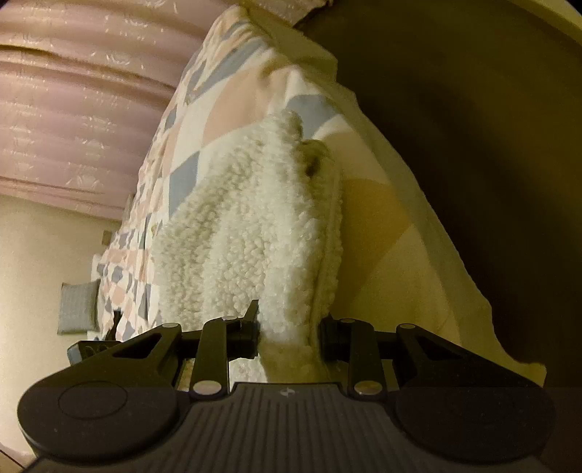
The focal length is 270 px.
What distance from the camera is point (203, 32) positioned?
47.36 inches

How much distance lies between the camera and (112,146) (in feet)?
5.567

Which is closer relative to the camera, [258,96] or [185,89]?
[258,96]

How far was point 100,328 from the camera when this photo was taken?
5.186 feet

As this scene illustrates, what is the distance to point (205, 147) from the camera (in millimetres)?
397

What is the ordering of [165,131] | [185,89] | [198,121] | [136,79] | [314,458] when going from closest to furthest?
[314,458]
[198,121]
[185,89]
[165,131]
[136,79]

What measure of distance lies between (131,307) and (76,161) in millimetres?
1527

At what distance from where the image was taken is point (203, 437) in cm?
4.5

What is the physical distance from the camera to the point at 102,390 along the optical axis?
49mm

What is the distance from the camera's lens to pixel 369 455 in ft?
0.127

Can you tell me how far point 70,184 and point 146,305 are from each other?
191.9 centimetres

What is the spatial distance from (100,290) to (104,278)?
0.259 metres

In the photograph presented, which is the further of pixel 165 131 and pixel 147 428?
pixel 165 131

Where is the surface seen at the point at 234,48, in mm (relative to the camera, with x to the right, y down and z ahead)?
(-110, -396, 426)

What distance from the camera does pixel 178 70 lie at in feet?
4.527

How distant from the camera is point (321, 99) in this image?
257 mm

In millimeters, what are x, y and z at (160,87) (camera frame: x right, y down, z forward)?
(-870, -1076, 1442)

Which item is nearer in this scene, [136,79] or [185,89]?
[185,89]

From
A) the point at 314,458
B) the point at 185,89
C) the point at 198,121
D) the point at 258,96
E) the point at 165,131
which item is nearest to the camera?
the point at 314,458

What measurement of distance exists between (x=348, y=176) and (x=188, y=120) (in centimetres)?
38.4

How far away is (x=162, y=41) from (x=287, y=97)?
159.5cm

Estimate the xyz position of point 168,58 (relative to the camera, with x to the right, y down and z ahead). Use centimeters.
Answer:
(-77.2, -119.6, 128.4)

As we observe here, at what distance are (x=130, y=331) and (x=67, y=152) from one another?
164.0cm
